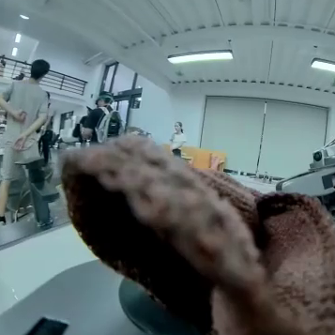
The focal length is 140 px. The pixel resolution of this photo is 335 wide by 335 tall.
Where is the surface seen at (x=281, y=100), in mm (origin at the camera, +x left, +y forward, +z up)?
(-2801, 2664, 1813)

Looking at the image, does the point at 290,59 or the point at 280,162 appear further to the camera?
the point at 280,162

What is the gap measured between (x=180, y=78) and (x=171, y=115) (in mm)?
1166

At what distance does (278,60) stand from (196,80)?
7.700 ft

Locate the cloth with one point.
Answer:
(216, 247)

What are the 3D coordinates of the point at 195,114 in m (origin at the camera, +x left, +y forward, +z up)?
(-0.772, 4.040, 1.603)

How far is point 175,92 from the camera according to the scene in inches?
170.09

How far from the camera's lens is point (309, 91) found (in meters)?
2.073

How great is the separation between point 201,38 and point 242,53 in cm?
83.3

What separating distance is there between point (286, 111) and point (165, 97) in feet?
12.254

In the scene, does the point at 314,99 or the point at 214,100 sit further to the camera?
the point at 214,100

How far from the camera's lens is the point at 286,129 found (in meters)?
2.691

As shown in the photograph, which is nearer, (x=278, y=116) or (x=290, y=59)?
(x=290, y=59)

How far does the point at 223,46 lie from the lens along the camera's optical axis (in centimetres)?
194.3

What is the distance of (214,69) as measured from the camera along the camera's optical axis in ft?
9.470

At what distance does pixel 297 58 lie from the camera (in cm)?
139.7

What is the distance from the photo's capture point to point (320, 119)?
2.091 m

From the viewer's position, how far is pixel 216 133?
151.46 inches
